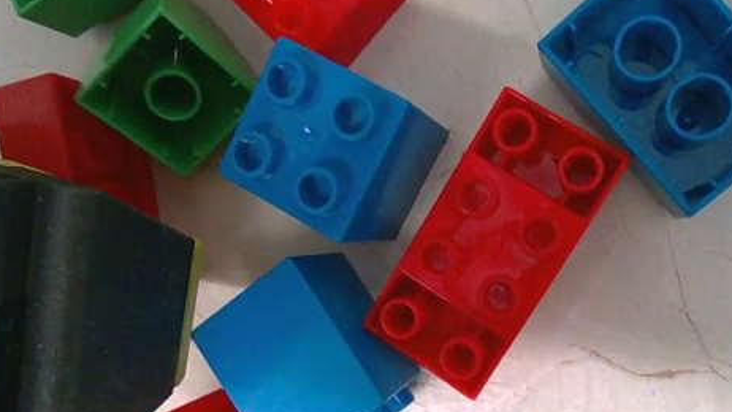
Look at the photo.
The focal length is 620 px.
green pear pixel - No green pear in view
red brick in view - Yes
pixel of the blue brick - (301, 355)
